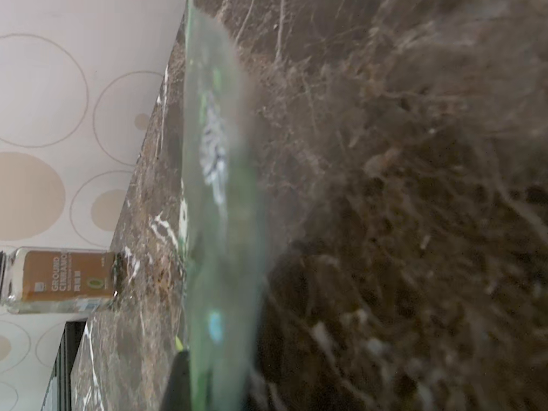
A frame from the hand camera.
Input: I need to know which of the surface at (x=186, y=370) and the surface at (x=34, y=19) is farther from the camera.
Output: surface at (x=34, y=19)
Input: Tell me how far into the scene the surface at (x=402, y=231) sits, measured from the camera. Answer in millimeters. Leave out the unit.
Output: 108
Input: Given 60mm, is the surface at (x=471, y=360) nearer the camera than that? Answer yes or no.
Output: no
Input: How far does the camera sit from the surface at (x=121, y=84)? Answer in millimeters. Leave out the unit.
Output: 330
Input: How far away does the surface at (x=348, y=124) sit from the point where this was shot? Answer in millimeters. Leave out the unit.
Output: 125
